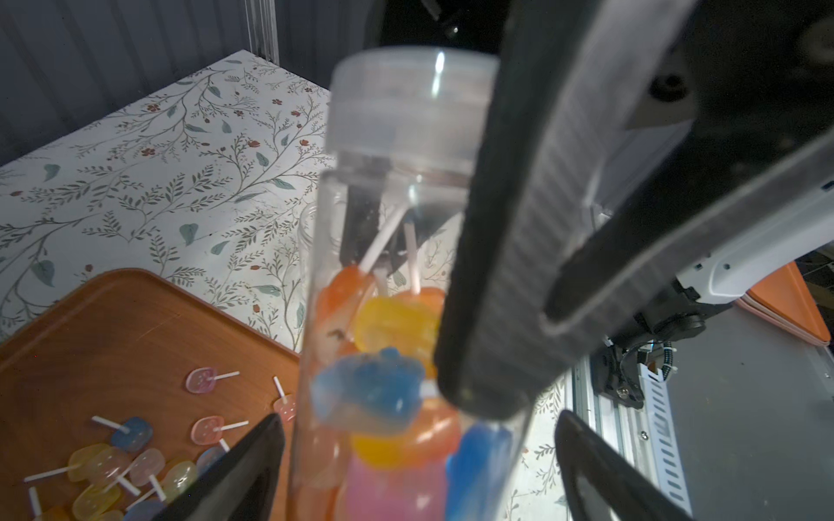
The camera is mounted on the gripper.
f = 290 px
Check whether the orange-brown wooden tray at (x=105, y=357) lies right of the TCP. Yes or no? no
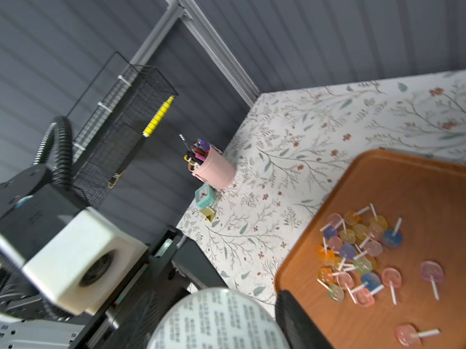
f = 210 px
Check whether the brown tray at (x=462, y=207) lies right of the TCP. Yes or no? yes
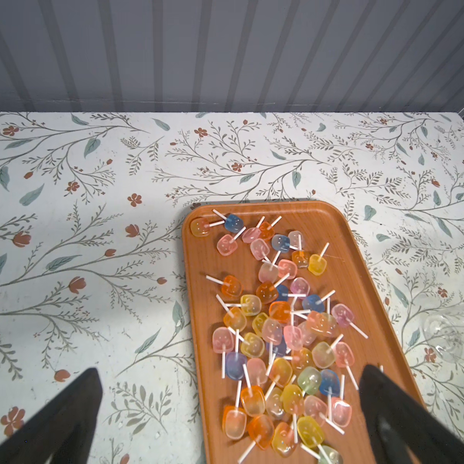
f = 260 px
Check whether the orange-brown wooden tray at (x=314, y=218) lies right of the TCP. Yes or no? yes
